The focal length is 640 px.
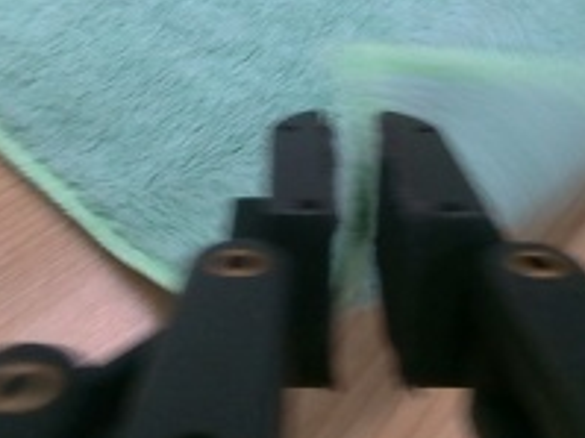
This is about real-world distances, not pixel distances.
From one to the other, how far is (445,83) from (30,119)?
4.81 inches

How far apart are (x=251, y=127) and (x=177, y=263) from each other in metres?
0.05

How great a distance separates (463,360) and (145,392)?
4.6cm

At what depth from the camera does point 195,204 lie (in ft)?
0.57

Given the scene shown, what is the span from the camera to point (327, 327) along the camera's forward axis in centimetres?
8.6

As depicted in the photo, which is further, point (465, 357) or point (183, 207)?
point (183, 207)

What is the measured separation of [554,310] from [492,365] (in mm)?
12

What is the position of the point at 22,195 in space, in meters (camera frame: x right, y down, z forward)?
(-0.070, -0.006, 0.168)

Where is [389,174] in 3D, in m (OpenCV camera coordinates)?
(0.015, -0.007, 0.095)

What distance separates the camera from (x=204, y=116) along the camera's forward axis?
18.8cm

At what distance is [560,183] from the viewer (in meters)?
0.20

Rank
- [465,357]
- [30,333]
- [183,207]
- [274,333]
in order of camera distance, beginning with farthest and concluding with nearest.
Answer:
[183,207], [30,333], [465,357], [274,333]

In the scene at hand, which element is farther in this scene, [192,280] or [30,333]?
[30,333]

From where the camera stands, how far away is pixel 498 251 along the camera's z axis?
7.8 centimetres

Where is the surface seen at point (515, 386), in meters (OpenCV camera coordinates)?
(0.024, 0.018, 0.068)

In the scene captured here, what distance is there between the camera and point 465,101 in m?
0.19

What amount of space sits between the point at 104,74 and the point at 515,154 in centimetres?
12.6

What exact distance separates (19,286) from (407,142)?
10.4 cm

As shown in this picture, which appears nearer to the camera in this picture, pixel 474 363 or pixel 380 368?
pixel 474 363

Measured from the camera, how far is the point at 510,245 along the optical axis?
0.261 ft

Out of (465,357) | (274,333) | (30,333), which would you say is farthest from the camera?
(30,333)

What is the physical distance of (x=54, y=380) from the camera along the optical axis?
6.3 centimetres

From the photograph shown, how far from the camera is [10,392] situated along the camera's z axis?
6.2cm
